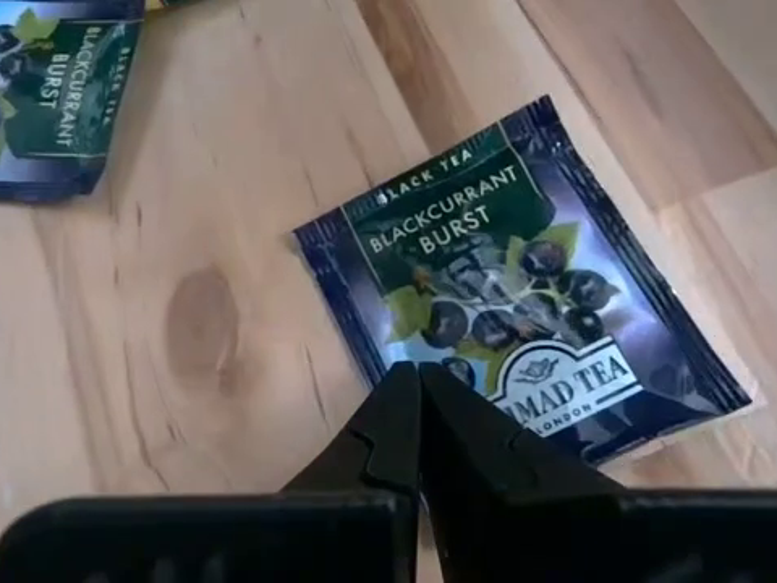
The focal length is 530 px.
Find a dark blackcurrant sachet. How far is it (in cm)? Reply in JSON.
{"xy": [488, 276], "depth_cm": 11.5}
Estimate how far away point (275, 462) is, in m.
0.106
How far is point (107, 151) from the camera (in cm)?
12.9
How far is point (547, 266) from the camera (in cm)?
11.5
